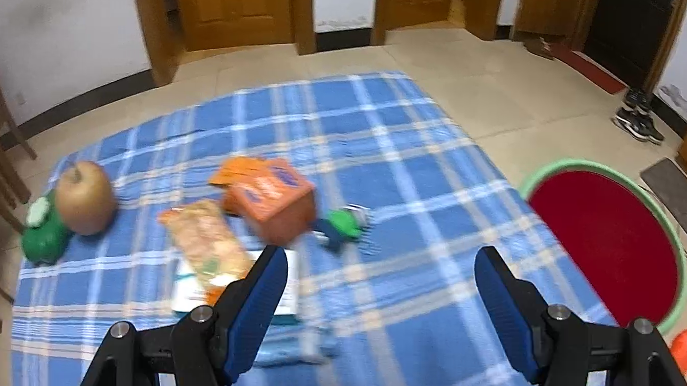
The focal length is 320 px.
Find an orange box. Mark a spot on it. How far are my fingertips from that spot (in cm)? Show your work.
Where the fingertips would meet: pixel (383, 249), depth ≈ 13.1 cm
Orange box: pixel (273, 197), depth ≈ 20.5 cm
Forward = object depth − fingertip depth = 20.5 − 13.1 = 7.4 cm
Right of the fingertips ≈ -7.5 cm
Down from the fingertips ≈ -1.4 cm
Total distance = √(forward² + right² + down²) = √(7.4² + (-7.5)² + (-1.4)²) = 10.6 cm
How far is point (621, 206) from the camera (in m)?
0.339
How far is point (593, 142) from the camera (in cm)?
132.1
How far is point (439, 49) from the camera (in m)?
1.903
